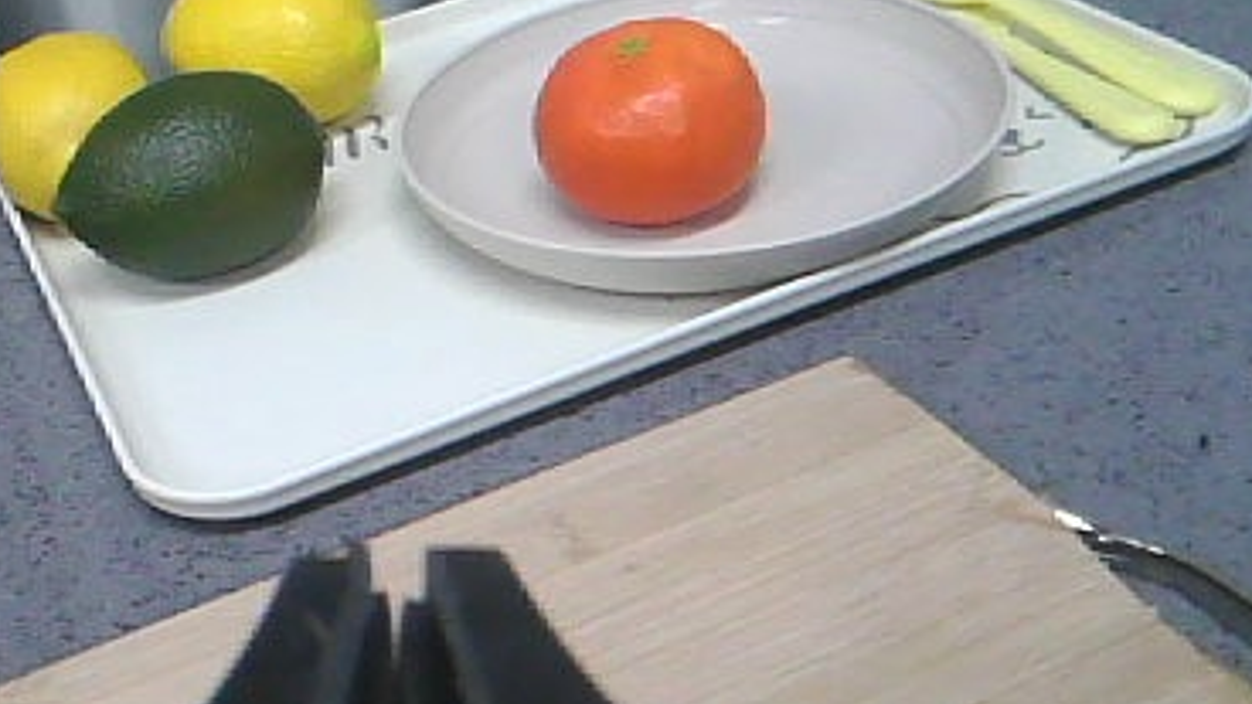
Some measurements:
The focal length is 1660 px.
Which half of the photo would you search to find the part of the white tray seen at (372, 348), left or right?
Left

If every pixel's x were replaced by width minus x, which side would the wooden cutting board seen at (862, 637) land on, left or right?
Left

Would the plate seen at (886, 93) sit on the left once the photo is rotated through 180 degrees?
Yes

